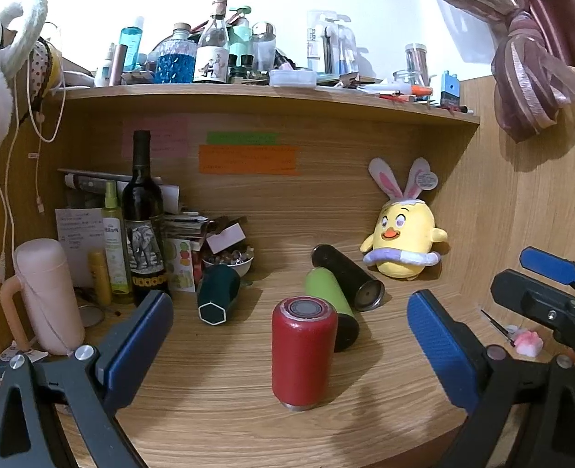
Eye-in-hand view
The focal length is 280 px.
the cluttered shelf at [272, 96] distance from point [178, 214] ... 283mm
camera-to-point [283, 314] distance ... 248mm
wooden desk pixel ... [222, 429]
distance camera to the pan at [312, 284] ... Can't see any pan
